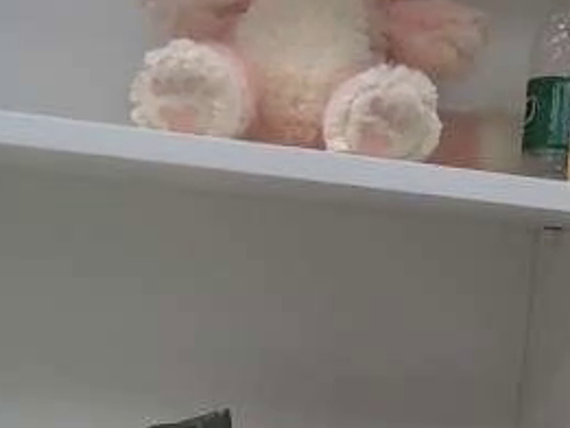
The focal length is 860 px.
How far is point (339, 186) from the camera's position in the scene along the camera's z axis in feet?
1.707

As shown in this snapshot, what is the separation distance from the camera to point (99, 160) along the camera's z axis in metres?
0.538

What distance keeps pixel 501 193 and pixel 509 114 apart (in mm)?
224

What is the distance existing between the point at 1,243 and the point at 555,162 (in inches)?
17.58

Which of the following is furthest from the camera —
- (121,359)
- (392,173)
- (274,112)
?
(121,359)

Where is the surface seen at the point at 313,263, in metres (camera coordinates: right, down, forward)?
(0.026, 0.042, 0.738)

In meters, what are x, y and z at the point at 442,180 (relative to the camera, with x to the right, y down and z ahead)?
(0.095, -0.020, 0.507)

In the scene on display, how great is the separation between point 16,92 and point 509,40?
42.2cm

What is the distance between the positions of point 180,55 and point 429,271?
31.9cm

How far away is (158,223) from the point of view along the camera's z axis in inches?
28.88

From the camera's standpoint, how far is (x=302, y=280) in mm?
737

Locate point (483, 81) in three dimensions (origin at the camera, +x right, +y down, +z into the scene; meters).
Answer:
(0.177, -0.117, 0.747)

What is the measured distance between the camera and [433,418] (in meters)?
0.740

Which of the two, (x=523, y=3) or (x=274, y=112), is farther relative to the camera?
(x=523, y=3)

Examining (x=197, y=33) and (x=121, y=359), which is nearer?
(x=197, y=33)

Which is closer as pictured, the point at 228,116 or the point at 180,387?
the point at 228,116

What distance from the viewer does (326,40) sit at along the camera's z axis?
607 millimetres

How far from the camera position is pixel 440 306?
2.436 ft

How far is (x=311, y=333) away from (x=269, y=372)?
0.048 m

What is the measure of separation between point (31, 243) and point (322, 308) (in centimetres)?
24.4

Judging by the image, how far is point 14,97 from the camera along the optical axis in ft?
2.401

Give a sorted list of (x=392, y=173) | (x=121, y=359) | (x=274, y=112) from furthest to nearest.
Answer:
1. (x=121, y=359)
2. (x=274, y=112)
3. (x=392, y=173)

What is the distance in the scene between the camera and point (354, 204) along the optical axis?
0.656m
